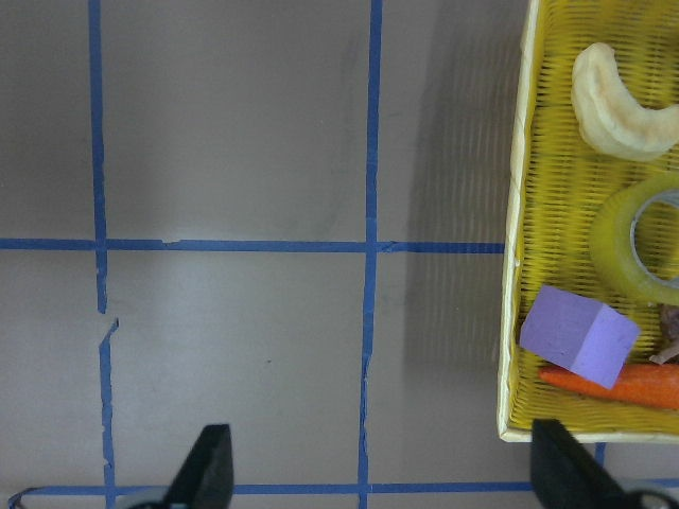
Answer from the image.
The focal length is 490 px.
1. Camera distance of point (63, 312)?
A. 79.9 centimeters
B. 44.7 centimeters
B. 44.7 centimeters
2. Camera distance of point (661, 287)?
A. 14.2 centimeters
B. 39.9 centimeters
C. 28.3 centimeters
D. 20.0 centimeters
B. 39.9 centimeters
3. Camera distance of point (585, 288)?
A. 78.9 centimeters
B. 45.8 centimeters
B. 45.8 centimeters
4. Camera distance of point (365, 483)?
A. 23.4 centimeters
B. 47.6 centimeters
B. 47.6 centimeters
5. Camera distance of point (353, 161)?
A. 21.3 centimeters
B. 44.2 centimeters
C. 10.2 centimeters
B. 44.2 centimeters
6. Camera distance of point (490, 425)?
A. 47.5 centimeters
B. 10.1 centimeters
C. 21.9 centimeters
A. 47.5 centimeters
